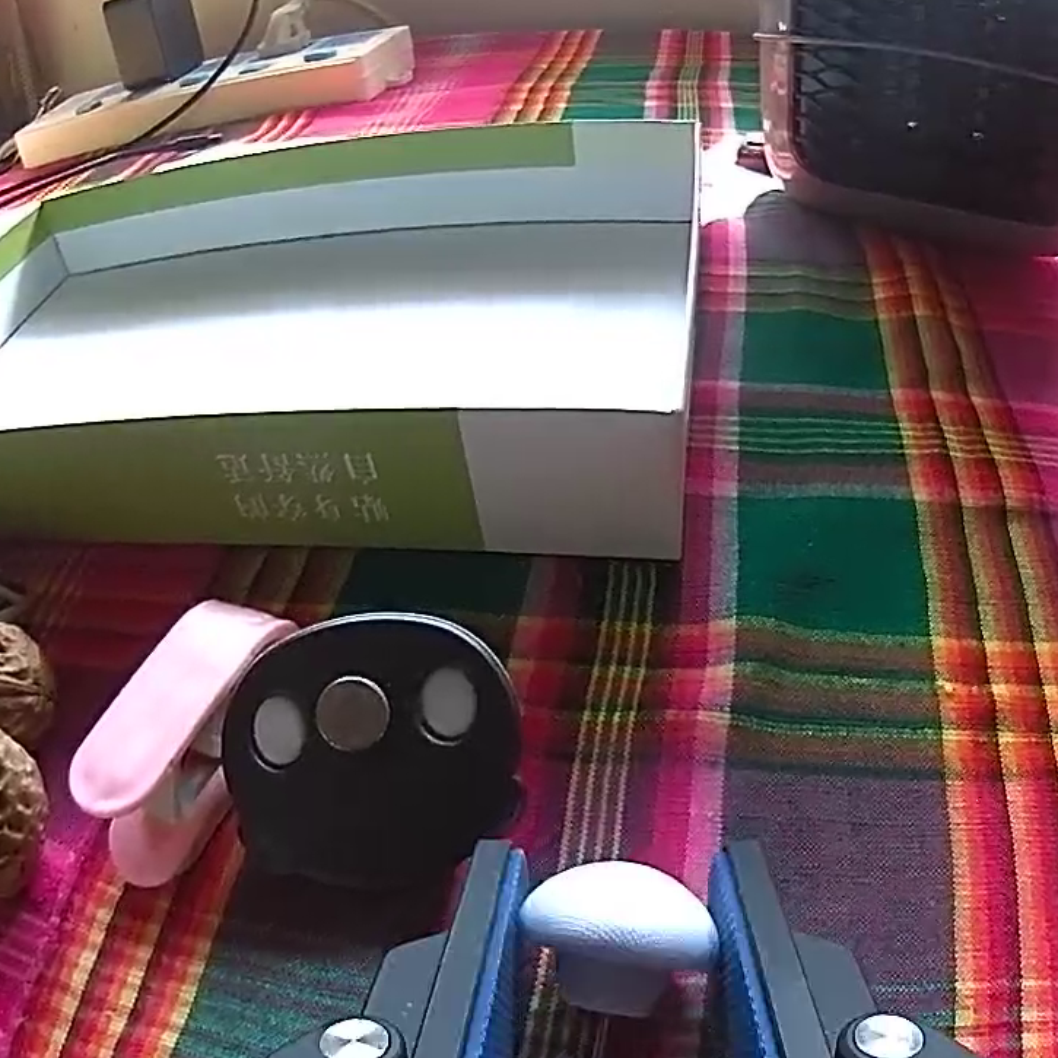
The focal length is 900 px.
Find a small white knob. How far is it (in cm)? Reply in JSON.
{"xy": [626, 925], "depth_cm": 10.4}
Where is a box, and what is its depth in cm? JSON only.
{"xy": [399, 339], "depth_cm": 22.6}
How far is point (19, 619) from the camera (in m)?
0.167
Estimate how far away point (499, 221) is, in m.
0.262
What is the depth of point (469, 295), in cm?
23.7
